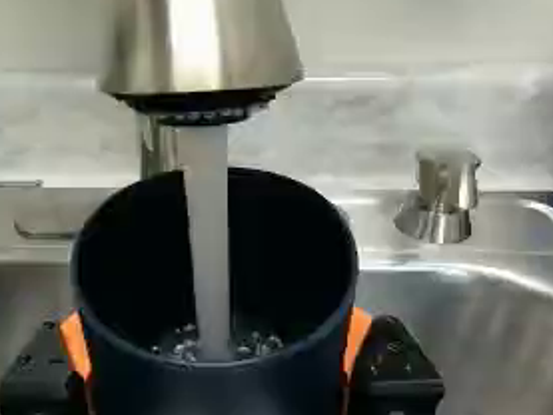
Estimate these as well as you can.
How far is the spot at pixel column 360, row 390 to the tap at column 202, row 16? [inches] Return JSON. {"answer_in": 4.1}
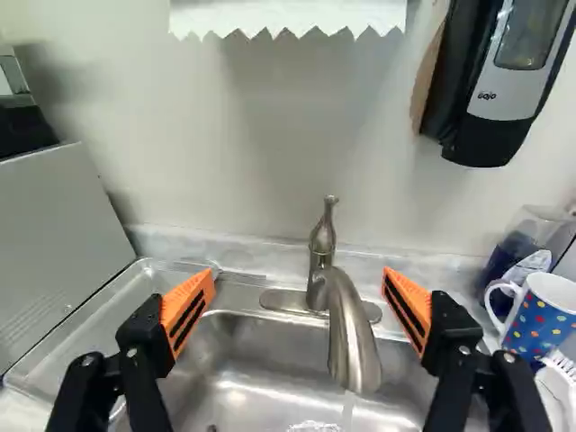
How far is the soap dispenser at column 504, row 80 to the blue dotted mug at column 540, row 314? [inches] Return JSON. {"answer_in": 13.1}
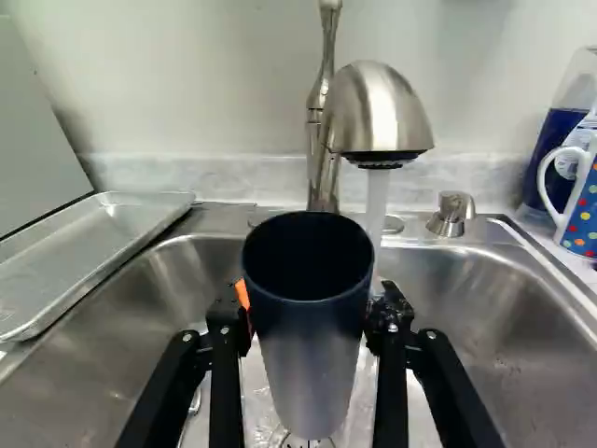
How far is the faucet at column 381, row 112 to the shallow metal tray at column 92, row 247? [inches] Return JSON. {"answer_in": 17.9}
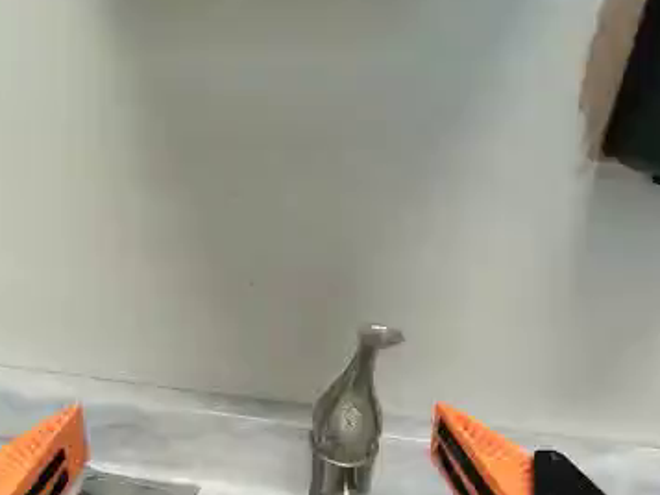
How far is the curved metal faucet at column 341, row 490 to the spot at pixel column 538, row 156? [inches] Return JSON. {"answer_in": 10.3}
